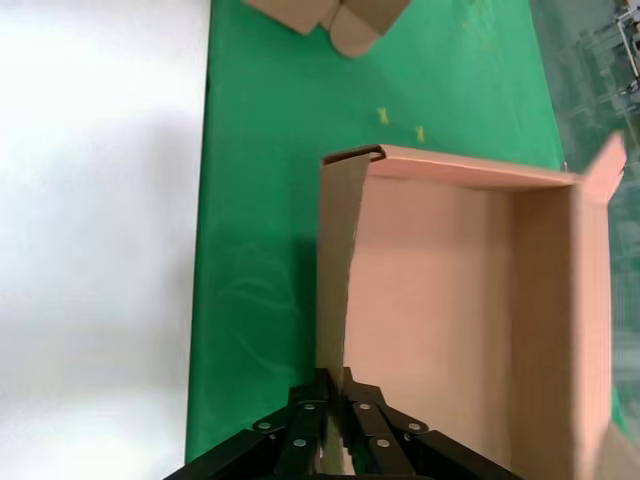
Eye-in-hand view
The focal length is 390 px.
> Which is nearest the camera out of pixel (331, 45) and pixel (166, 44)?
pixel (166, 44)
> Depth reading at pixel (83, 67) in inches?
8.0
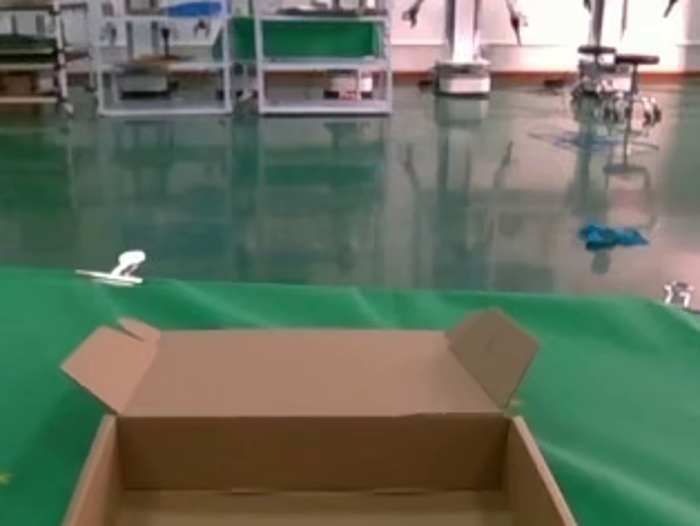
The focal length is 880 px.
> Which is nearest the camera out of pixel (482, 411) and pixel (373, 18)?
pixel (482, 411)
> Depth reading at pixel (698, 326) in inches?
30.5
